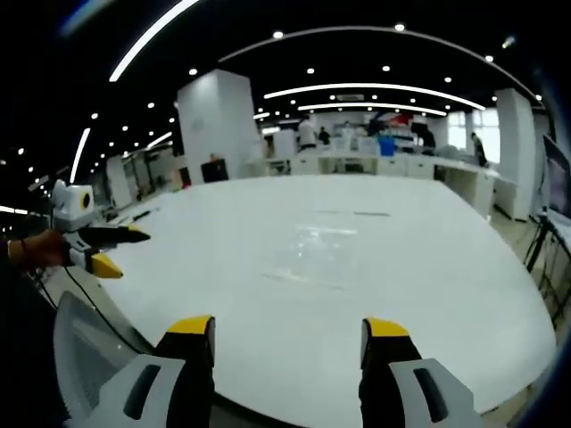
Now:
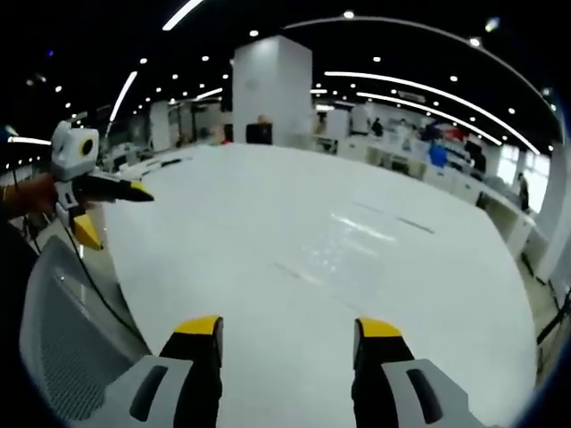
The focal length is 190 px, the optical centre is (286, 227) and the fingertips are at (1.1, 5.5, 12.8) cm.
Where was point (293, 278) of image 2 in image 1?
[282, 282]
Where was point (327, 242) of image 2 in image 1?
[302, 248]
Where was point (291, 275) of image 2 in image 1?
[279, 280]
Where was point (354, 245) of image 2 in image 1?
[327, 244]
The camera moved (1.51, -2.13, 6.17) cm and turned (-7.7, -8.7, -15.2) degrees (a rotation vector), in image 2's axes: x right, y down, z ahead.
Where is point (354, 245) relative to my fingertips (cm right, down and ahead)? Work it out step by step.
Same point in image 1: (327, 244)
Lens distortion: small
Without the rotation = (327, 244) rotated by (7.7, 8.7, 15.2) degrees = (355, 233)
Disparity in y = 233 - 245 = -12 px
Pixels from centre = 233 - 227 = 6 px
Depth = (focal length * move down - pixels from centre * move ahead) / disparity = (190 * (-2.13) - 6 * 6.17) / (-12) = (-404.7 - 37.02) / (-12) = -441.72 / (-12) = 36.8 cm
Right of the camera ~ 13.9 cm
Down from the camera ~ 3.6 cm
From the fingertips = (right, down, depth) - fingertips = (13.9, 3.6, 36.8) - (1.1, 5.5, 12.8) = (12.8, -1.9, 24.0) cm
Between the fingers? no
